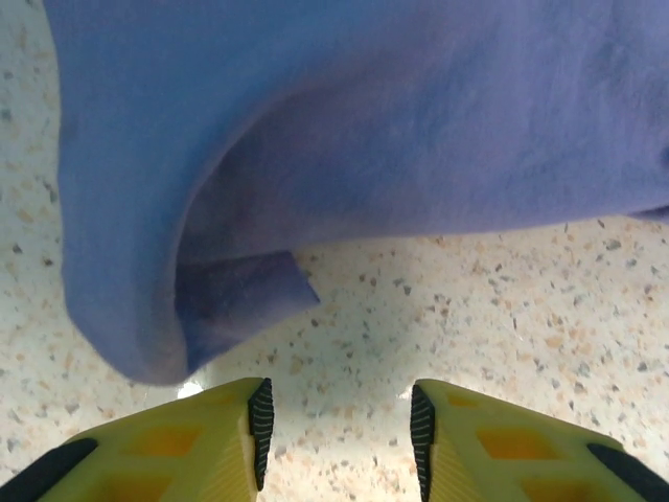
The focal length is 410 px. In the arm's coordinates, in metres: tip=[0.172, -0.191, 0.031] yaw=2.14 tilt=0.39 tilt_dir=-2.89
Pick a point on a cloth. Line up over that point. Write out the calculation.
Cloth: at (237, 133)
Where the gripper would land: (330, 364)
Error right in the image ≈ -0.023 m
Error up in the image ≈ 0.062 m
Image right, in the arm's axes = (cos(yaw), sin(yaw)) = (cos(2.14), sin(2.14)) = (-0.539, 0.842)
Image up, in the arm's axes = (-sin(yaw), cos(yaw)) = (-0.842, -0.539)
Move = error right · image right + error up · image up = -0.023 · (-0.539, 0.842) + 0.062 · (-0.842, -0.539) = (-0.040, -0.053) m
Goal = tip + move = (0.172, -0.191) + (-0.040, -0.053) = (0.132, -0.244) m
Length of the move = √((-0.040)² + (-0.053)²) = 0.066 m
Lined up before moving (within 0.02 m)? 0.066 ≥ 0.02, so no
